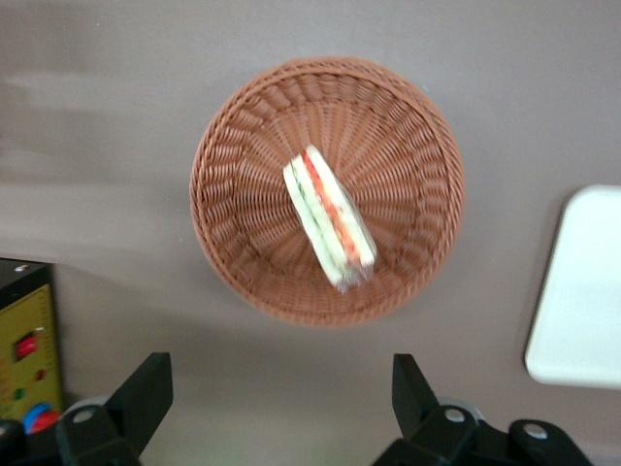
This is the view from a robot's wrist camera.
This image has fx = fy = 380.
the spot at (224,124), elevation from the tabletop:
5.6 cm
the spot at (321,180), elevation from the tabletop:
7.0 cm
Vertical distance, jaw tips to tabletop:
31.0 cm
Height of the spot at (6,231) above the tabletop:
0.0 cm
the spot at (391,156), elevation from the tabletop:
1.7 cm
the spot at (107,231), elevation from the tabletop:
0.0 cm
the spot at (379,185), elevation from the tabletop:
1.8 cm
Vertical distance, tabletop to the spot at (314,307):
4.1 cm
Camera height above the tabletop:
45.2 cm
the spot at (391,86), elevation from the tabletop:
6.0 cm
